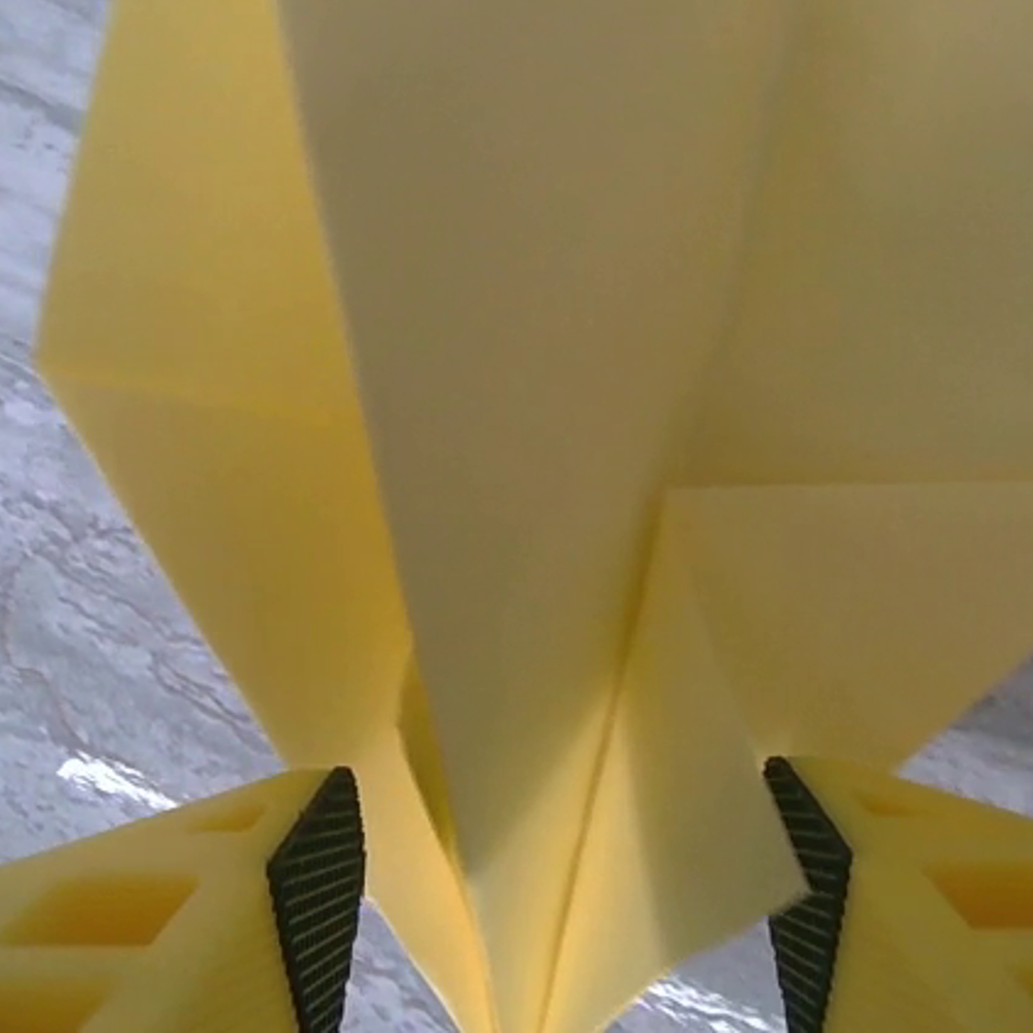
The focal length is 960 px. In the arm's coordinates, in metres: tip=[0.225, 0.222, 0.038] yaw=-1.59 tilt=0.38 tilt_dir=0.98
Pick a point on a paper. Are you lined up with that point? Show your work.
Paper: pixel (679, 414)
Going straight down, the gripper lands at: (601, 731)
Gap right in the picture ≈ 0.007 m
Gap up in the picture ≈ 0.036 m
Picture right, in the arm's axes = (cos(yaw), sin(yaw)) = (cos(-1.59), sin(-1.59)) = (-0.019, -1.000)
Picture up, in the arm's axes = (-sin(yaw), cos(yaw)) = (1.000, -0.019)
Move = gap right · picture right + gap up · picture up = 0.007 · (-0.019, -1.000) + 0.036 · (1.000, -0.019) = (0.036, -0.008) m
Target = tip + move = (0.225, 0.222) + (0.036, -0.008) = (0.261, 0.214) m
Distance to move = √(0.036² + (-0.008)²) = 0.037 m
Lined up (within 0.02 m)? 0.037 ≥ 0.02, so no
